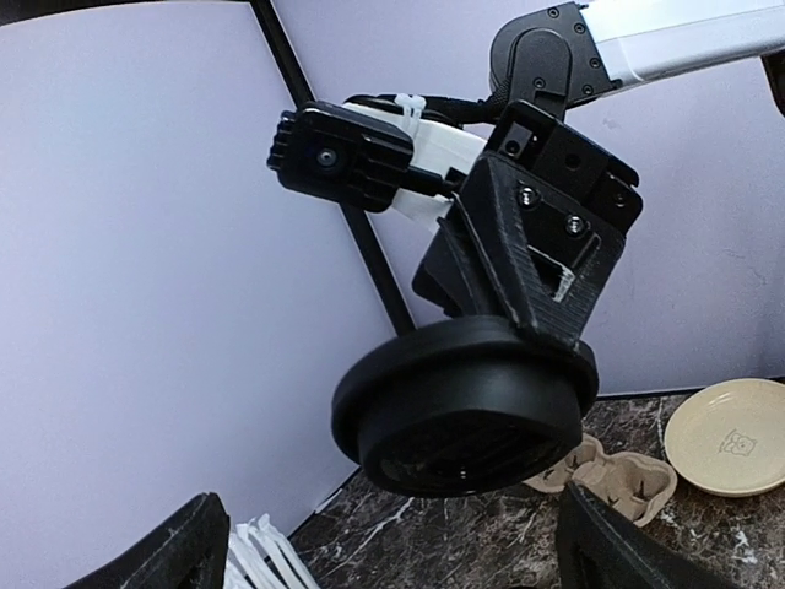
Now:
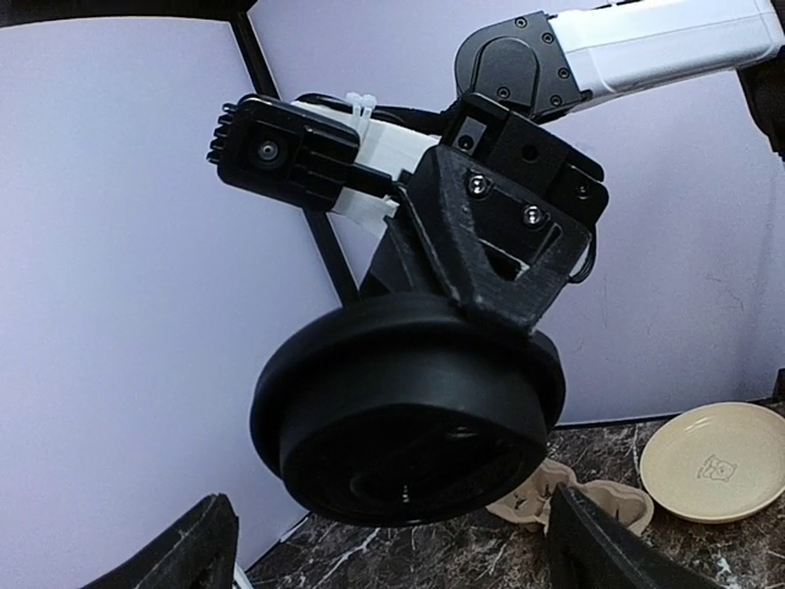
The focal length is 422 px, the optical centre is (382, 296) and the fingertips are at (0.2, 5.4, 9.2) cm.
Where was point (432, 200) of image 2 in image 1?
[488, 216]
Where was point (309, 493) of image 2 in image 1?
[386, 475]
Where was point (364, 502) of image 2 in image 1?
[429, 479]
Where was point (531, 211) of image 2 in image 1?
[574, 221]
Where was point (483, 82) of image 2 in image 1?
[519, 73]
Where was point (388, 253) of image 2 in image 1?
[443, 256]
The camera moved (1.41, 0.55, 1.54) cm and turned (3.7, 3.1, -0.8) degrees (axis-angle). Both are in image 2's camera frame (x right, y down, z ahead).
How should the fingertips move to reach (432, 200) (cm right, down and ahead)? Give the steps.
In image 1: (488, 216)
Lens distortion: too large to triangulate
Estimated depth ≈ 12.4 cm
Right of the camera = (x - centre x) * depth / focal length = (432 - 382) * 12.4 / 422 = 1.5 cm
Down from the camera = (y - centre y) * depth / focal length = (200 - 296) * 12.4 / 422 = -2.8 cm
Offset = (right, down, depth) - fingertips = (1.5, -2.8, 12.4) - (0.2, 5.4, 9.2) = (1.3, -8.2, 3.2) cm
Is that point where the fingertips would close? no
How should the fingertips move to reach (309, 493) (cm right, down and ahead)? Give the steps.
In image 1: (386, 475)
Lens distortion: too large to triangulate
Estimated depth ≈ 10.2 cm
Right of the camera ≈ -1.9 cm
Down from the camera ≈ 5.2 cm
Offset = (right, down, depth) - fingertips = (-1.9, 5.2, 10.2) - (0.2, 5.4, 9.2) = (-2.1, -0.2, 1.0) cm
Is that point where the fingertips would close? maybe
